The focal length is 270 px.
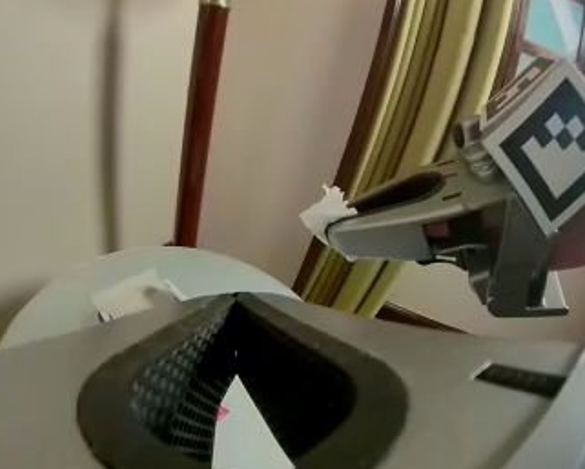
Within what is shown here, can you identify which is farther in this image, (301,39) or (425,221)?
(301,39)

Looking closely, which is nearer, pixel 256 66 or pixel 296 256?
pixel 256 66

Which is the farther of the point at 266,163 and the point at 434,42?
the point at 266,163

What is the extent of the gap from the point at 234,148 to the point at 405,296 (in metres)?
0.997

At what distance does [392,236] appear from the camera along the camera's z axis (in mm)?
182

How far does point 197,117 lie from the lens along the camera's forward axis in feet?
1.697

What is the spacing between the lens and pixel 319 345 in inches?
2.93

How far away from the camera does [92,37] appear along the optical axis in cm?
40.1

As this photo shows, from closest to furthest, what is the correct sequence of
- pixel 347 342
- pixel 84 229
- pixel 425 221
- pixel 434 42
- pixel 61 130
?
pixel 347 342
pixel 425 221
pixel 61 130
pixel 434 42
pixel 84 229

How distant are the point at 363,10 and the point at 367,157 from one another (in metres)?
0.419

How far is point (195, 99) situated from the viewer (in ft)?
1.614

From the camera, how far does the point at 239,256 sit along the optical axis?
1115 mm

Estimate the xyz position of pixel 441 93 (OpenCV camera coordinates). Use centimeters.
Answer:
(41.0, -33.9, 63.8)

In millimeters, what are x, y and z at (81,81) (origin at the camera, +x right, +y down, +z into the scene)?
(-482, -330, 442)

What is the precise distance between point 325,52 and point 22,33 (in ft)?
2.438

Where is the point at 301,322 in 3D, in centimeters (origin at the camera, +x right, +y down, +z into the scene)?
(0.3, 2.7, 8.9)

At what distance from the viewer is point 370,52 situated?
0.628 meters

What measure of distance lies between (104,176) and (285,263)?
691mm

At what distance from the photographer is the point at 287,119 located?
791 millimetres

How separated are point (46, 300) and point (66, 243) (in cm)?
43.2

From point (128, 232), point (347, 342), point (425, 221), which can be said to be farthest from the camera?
point (128, 232)

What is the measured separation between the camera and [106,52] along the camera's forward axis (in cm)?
45.8

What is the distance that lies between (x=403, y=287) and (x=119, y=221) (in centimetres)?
119.0
